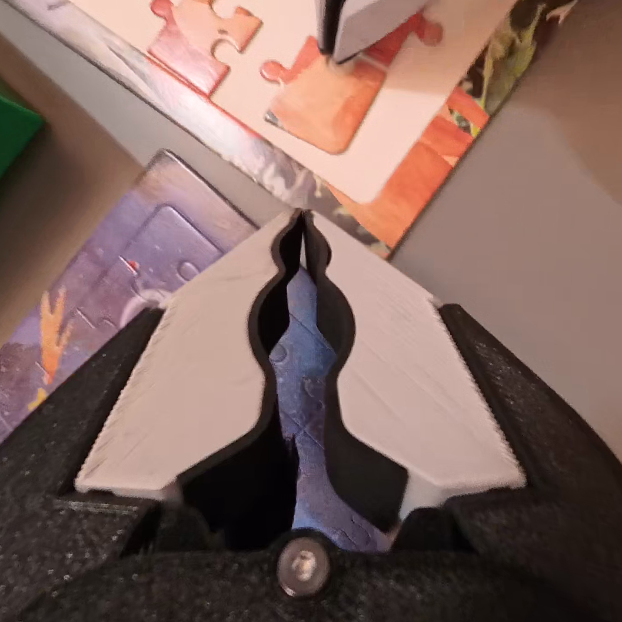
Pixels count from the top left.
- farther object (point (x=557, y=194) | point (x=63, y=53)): Point (x=63, y=53).
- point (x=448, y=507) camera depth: 6.5 centimetres.
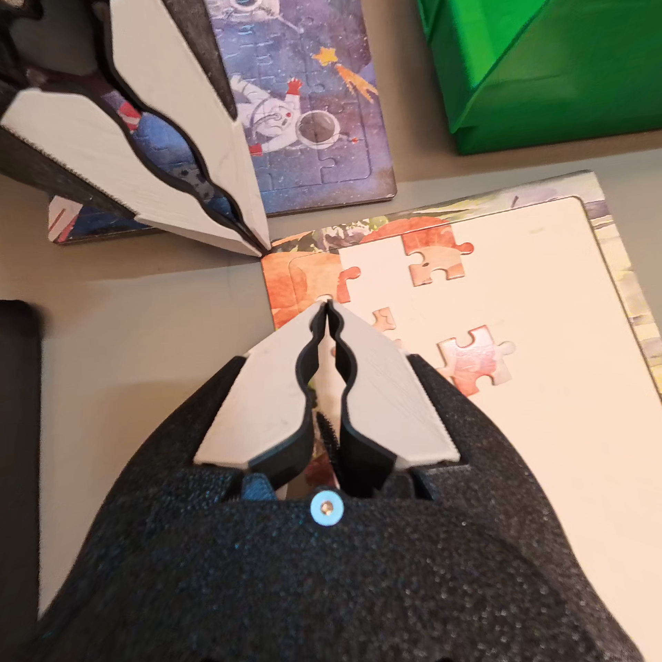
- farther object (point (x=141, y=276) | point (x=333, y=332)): Point (x=141, y=276).
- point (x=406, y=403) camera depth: 7.7 centimetres.
